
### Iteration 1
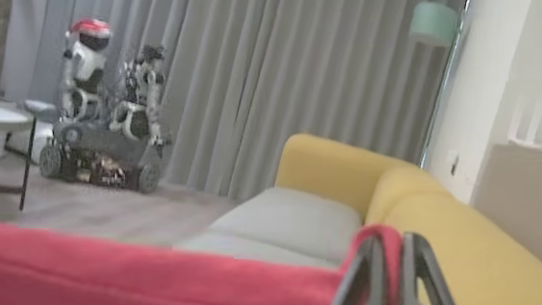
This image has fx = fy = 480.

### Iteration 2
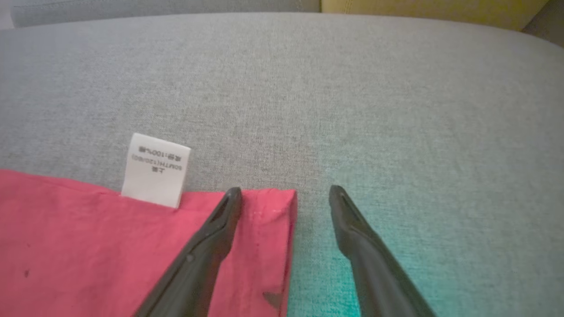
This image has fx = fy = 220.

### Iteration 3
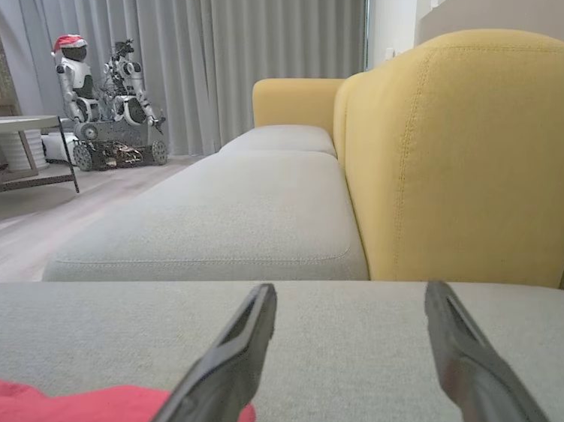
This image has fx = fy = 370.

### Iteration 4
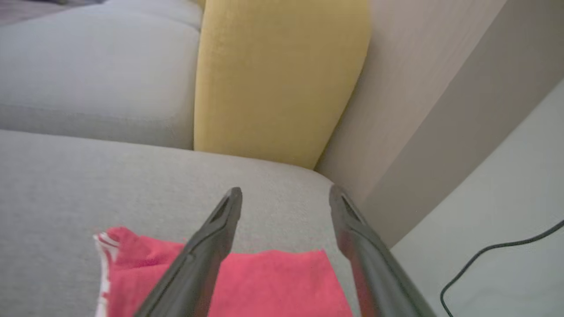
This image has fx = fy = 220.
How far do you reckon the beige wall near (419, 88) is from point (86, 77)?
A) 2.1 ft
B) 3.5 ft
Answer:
A) 2.1 ft
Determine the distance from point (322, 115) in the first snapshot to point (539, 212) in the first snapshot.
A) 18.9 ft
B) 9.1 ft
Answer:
B) 9.1 ft
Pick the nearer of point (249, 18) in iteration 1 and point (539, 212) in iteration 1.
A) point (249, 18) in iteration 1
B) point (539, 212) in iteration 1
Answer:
B) point (539, 212) in iteration 1
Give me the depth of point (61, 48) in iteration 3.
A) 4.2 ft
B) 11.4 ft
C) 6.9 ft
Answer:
B) 11.4 ft
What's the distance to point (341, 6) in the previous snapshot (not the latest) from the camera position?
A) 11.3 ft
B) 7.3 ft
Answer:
A) 11.3 ft
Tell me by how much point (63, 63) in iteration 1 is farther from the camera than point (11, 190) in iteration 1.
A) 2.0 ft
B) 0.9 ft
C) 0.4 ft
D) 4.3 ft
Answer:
D) 4.3 ft
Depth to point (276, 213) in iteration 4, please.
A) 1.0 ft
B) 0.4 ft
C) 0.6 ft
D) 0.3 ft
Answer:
A) 1.0 ft
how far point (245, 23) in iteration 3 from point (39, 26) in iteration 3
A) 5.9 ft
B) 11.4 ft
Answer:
A) 5.9 ft
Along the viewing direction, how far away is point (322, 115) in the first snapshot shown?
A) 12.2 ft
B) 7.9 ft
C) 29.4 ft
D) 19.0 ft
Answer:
A) 12.2 ft
